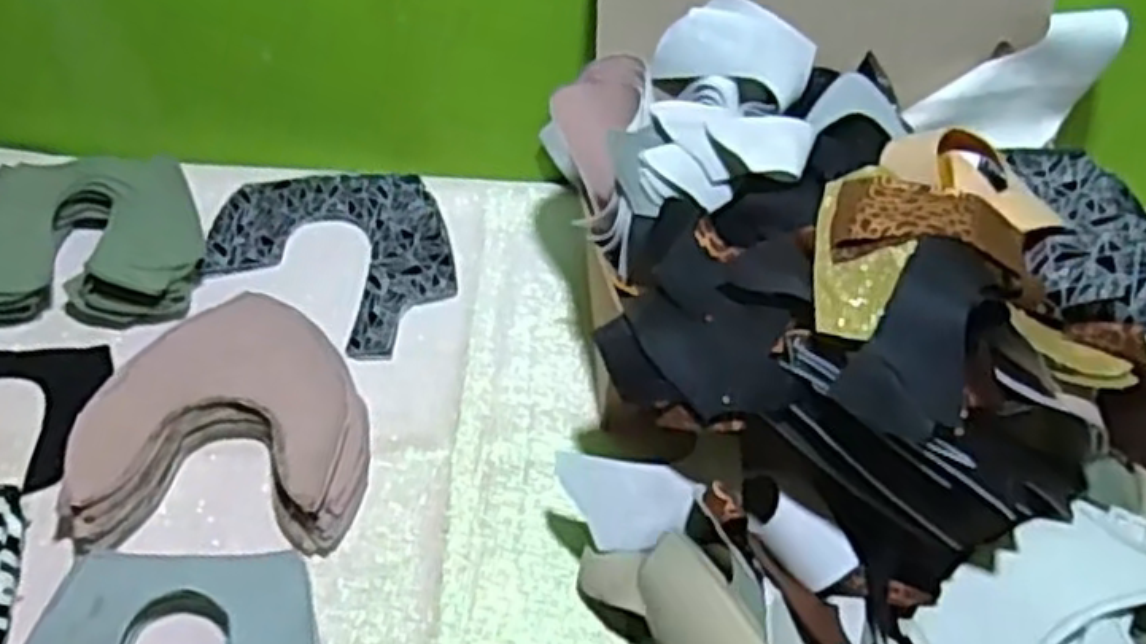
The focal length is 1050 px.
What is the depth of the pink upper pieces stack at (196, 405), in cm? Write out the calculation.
Edge pixels: (68, 437), (370, 437)
True size ≈ 19.5 cm
Size in the image = 370 - 68 = 302 px
Distance from the camera = focal length * true size / size in the image = 1050 * 19.5 / 302 = 67.8 cm
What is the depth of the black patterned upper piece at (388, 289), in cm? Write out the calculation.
Edge pixels: (204, 268), (456, 268)
True size ≈ 19.2 cm
Size in the image = 456 - 204 = 252 px
Distance from the camera = focal length * true size / size in the image = 1050 * 19.2 / 252 = 80.0 cm
